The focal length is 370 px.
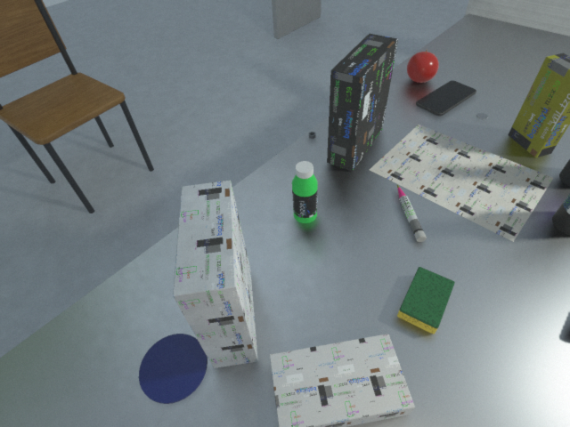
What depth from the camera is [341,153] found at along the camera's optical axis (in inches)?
29.92

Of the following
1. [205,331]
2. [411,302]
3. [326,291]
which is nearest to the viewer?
[205,331]

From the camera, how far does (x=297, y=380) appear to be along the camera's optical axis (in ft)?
1.540

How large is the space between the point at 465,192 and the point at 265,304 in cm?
45.0

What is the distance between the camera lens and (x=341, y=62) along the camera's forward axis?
657 millimetres

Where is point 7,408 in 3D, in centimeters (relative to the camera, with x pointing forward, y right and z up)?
(50.0, -37.9, -26.7)

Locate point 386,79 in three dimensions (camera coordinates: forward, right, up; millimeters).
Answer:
(747, 208, 273)

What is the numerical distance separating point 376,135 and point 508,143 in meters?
0.288

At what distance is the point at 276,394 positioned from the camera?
45.9 centimetres

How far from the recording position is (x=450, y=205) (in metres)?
0.701

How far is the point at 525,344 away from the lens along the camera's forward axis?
1.706 feet

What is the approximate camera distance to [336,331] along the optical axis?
548mm

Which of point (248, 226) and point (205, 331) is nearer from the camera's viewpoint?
point (205, 331)

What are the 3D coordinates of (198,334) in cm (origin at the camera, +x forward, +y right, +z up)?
(43.4, -10.3, -14.3)

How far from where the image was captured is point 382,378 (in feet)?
1.527

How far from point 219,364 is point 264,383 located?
0.068 meters

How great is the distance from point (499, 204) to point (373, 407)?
0.467 meters

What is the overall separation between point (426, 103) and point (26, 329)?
1637mm

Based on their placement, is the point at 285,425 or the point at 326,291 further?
the point at 326,291

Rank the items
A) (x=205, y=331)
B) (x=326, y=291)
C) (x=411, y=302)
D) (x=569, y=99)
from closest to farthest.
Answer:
(x=205, y=331)
(x=411, y=302)
(x=326, y=291)
(x=569, y=99)

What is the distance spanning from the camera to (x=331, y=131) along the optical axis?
2.408 ft

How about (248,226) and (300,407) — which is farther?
(248,226)

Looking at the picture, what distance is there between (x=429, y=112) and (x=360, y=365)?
673mm
